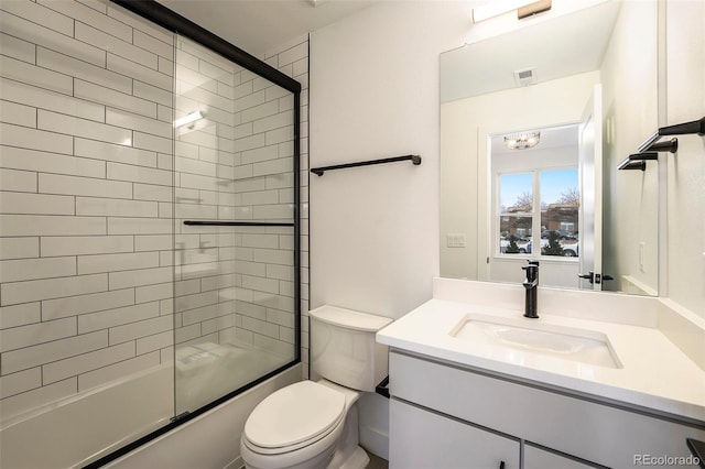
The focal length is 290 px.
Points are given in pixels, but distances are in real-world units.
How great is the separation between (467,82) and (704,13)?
30.0 inches

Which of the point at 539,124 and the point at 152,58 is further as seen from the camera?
the point at 152,58

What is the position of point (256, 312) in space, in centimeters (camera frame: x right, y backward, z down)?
(-63, -191, 51)

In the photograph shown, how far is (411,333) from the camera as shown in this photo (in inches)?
38.6

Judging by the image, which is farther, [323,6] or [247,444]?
[323,6]

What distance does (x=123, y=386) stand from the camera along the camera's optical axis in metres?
1.64

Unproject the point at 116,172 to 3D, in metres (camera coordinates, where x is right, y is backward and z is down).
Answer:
(-1.34, -1.65, -0.35)

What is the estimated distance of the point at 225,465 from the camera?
1480mm

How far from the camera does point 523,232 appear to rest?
4.16 ft

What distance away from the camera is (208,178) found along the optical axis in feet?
5.73

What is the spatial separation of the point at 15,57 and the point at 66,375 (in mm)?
1535

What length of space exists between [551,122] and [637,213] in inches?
18.3

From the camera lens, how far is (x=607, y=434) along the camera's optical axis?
0.67 meters

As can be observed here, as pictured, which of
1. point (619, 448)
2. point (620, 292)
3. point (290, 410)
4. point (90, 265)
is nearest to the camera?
point (619, 448)

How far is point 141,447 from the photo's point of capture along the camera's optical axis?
3.95 feet

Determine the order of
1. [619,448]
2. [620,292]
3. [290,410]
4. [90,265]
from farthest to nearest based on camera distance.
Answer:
[90,265] → [290,410] → [620,292] → [619,448]

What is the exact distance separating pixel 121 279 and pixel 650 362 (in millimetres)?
2304

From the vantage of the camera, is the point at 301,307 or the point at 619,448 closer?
the point at 619,448

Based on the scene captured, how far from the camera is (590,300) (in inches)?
44.4

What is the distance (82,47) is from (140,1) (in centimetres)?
63

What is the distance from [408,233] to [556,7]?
45.0 inches

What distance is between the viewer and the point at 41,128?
55.3 inches

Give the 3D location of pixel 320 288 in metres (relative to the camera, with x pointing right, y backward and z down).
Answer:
(-0.21, -1.87, 0.35)
